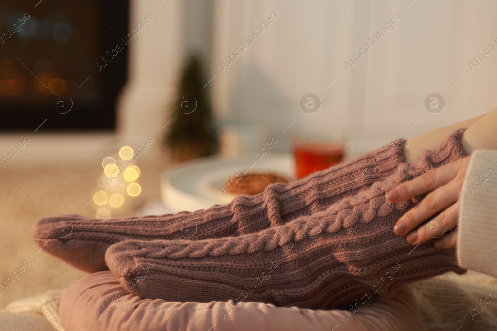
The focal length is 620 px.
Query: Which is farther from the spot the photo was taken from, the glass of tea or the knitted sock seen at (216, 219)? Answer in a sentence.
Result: Seen from the camera, of the glass of tea and the knitted sock seen at (216, 219) the further one is the glass of tea.
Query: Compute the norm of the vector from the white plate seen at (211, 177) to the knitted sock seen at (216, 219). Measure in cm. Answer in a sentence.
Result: A string stretched from the white plate seen at (211, 177) to the knitted sock seen at (216, 219) would measure 23.0cm.
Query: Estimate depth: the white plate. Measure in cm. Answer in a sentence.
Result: The photo places the white plate at a depth of 89.1cm.
